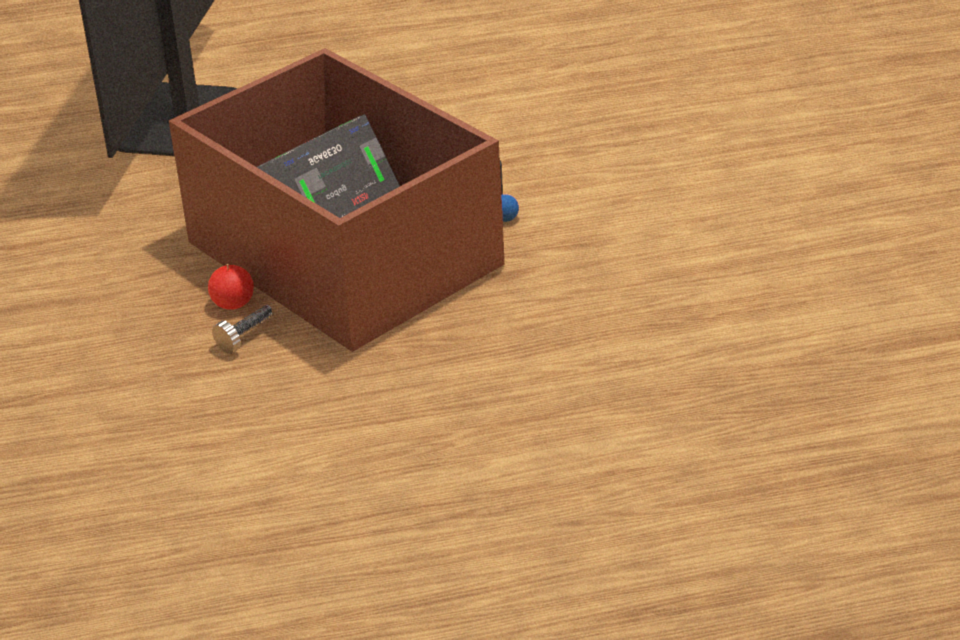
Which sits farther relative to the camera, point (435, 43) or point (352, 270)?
point (435, 43)

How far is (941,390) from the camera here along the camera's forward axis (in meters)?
2.732

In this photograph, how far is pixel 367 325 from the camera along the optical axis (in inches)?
112.59

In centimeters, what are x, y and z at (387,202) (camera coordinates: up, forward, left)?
(16.4, 277.8, 12.9)

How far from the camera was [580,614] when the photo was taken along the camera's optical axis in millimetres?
2424

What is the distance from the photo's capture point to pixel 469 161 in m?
2.861

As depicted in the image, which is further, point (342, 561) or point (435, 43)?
point (435, 43)

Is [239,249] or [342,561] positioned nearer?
[342,561]

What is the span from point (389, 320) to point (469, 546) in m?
0.475

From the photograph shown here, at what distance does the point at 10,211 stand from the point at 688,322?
43.87 inches

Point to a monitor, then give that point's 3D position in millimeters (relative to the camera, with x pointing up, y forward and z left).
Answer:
(139, 66), at (405, 3187, 544)

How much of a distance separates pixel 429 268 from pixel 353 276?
14.9 cm

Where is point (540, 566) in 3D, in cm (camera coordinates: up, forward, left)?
(-30.8, 249.4, -7.6)

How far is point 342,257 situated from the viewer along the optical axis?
276.2cm

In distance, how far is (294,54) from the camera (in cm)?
356.4

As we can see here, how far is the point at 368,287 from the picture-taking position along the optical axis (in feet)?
9.273

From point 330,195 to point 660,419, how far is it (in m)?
0.639

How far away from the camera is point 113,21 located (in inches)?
120.64
